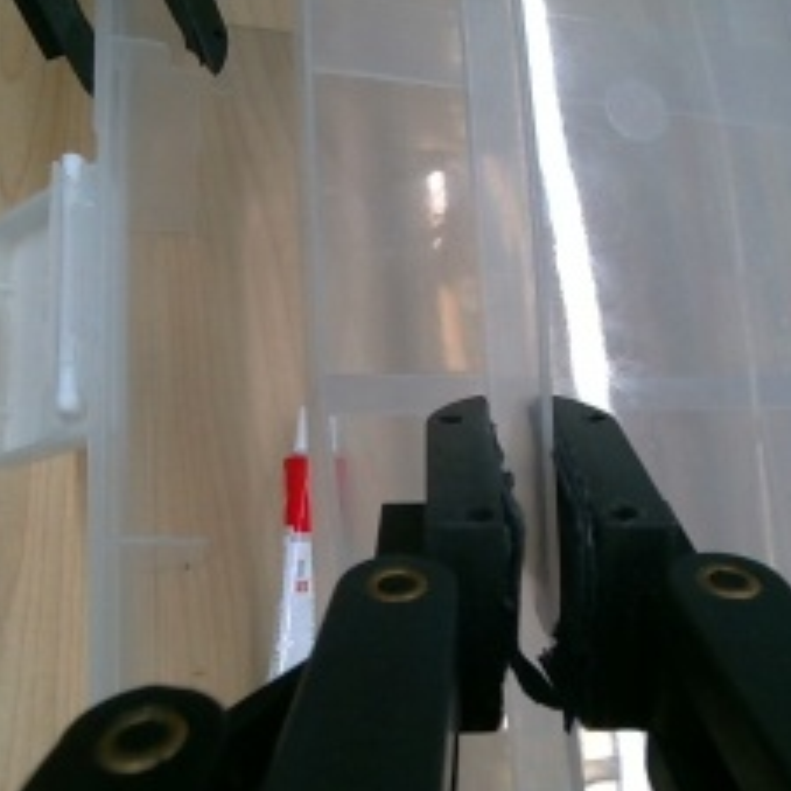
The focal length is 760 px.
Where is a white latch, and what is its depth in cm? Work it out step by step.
Pixel: (26, 421)
Edges: (23, 459), (41, 194)
Size in the image = √((41 - 23)² + (459 - 194)²) = 266 px
Physical size ≈ 6.8 cm
Depth = focal length × physical size / size in the image = 760 × 6.8 / 266 = 19.4 cm
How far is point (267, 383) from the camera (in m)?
0.276
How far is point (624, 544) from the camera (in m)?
0.078
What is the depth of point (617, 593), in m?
0.079
